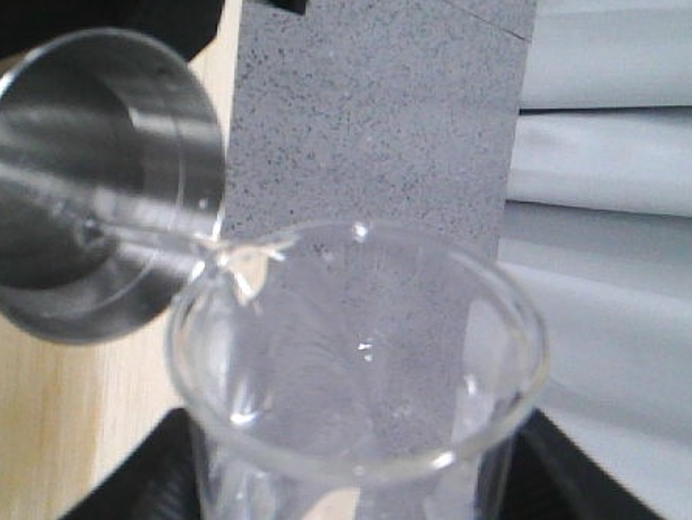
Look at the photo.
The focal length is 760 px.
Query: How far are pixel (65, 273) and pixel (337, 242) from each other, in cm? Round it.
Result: Roughly 5 centimeters.
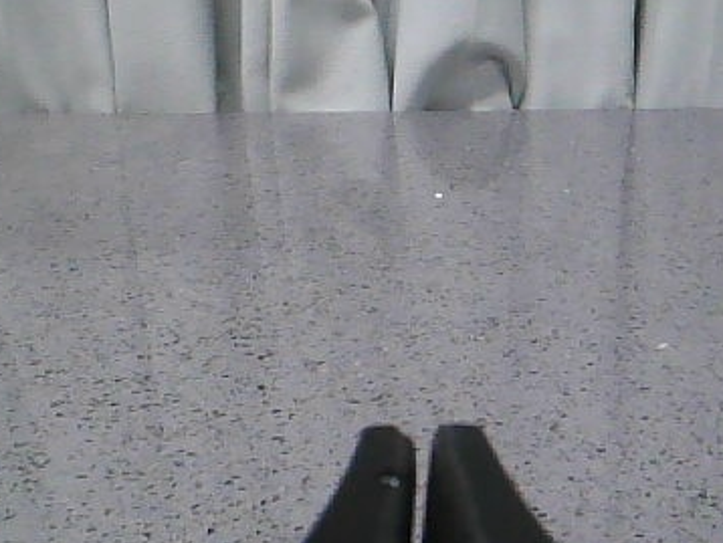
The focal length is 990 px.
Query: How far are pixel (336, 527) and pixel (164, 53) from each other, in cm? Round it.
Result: Roughly 67 centimeters.
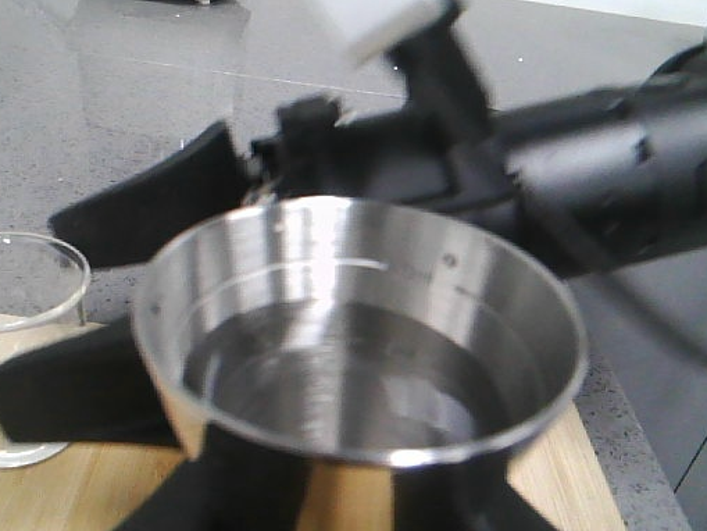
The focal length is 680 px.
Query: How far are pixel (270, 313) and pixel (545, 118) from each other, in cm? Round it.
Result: Roughly 13 centimeters.
